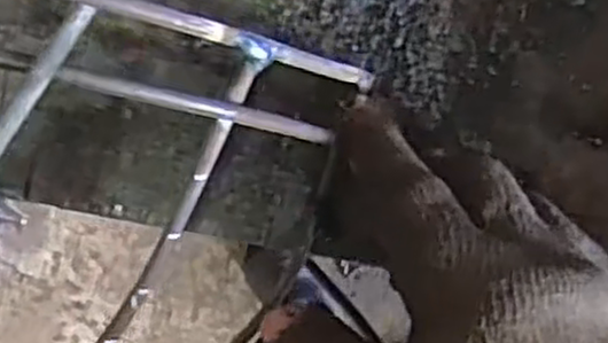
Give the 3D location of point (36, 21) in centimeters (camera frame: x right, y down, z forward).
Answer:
(-10.4, -5.9, 34.5)

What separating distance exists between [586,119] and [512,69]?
0.110ft

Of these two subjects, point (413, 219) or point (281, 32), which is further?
point (281, 32)

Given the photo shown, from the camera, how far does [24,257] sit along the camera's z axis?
1.34 m

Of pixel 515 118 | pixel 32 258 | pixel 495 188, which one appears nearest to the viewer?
pixel 495 188

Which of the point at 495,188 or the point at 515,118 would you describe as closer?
the point at 495,188

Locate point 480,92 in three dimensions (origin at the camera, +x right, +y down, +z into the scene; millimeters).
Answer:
(66, -30, 315)

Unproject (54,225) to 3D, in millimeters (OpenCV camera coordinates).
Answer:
(-368, 79, 1322)

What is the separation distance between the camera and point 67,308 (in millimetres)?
1311

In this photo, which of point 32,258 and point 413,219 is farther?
point 32,258

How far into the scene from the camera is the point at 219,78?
13.12 inches

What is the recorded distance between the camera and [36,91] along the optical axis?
0.22 m

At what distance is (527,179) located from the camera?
0.31m

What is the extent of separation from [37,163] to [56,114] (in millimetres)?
21

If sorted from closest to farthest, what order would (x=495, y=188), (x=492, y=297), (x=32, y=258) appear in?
(x=492, y=297) < (x=495, y=188) < (x=32, y=258)

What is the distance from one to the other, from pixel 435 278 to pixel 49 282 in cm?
115.2

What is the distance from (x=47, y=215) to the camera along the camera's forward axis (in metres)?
1.32

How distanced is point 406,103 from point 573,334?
11.2cm

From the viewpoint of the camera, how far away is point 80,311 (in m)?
1.31

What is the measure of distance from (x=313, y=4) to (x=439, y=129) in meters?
0.07

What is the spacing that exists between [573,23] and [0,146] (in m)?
0.20

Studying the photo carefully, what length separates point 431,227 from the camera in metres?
0.26

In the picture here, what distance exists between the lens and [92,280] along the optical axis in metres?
1.31
